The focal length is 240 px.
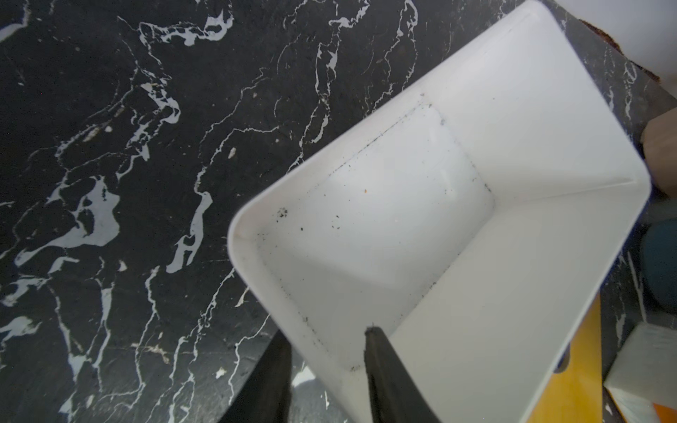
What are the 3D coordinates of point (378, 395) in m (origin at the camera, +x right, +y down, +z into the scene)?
(0.015, 0.057, 0.076)

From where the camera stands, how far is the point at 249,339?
152 millimetres

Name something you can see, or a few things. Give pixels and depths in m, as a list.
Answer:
- white box [513,110]: 0.176 m

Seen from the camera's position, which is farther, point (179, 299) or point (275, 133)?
point (275, 133)

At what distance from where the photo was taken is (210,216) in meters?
0.155

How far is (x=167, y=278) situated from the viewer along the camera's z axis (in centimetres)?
14.4

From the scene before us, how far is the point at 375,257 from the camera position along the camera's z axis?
0.600ft

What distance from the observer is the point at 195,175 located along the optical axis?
0.156 meters

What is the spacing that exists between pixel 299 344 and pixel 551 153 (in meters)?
0.218

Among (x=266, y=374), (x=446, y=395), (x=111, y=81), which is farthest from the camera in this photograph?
(x=111, y=81)

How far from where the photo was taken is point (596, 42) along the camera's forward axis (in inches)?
11.96

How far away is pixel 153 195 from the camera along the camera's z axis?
148mm

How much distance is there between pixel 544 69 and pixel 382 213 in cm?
13.6

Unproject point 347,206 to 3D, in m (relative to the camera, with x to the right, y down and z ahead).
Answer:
(0.013, 0.000, 0.180)

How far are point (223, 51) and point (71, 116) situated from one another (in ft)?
0.329

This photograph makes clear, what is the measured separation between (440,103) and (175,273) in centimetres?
23.9

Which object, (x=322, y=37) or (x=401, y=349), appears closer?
(x=401, y=349)

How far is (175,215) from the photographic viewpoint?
150 mm
